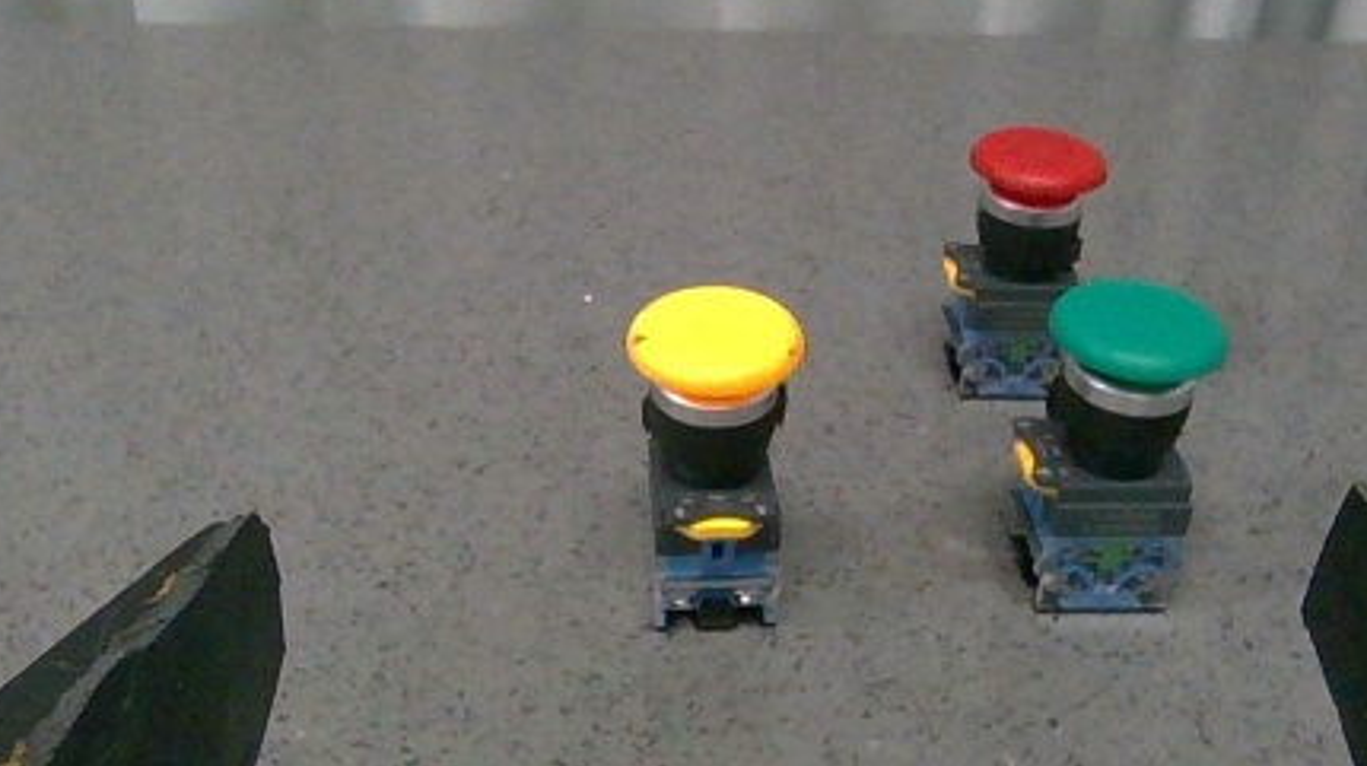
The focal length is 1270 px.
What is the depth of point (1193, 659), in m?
0.295
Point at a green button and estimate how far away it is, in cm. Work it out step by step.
Location: (1146, 338)
Opposite edges: (1053, 335), (1225, 335)
Size in the image = 1225 − 1053 = 172 px
Physical size ≈ 3.6 cm
Depth = focal length × physical size ÷ size in the image = 1270 × 3.6 ÷ 172 = 26.6 cm
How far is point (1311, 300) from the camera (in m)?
0.441
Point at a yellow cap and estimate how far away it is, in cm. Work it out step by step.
Location: (700, 341)
Opposite edges: (627, 344), (802, 344)
Size in the image = 802 − 627 = 175 px
Physical size ≈ 3.8 cm
Depth = focal length × physical size ÷ size in the image = 1270 × 3.8 ÷ 175 = 27.6 cm
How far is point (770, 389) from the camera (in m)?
0.275
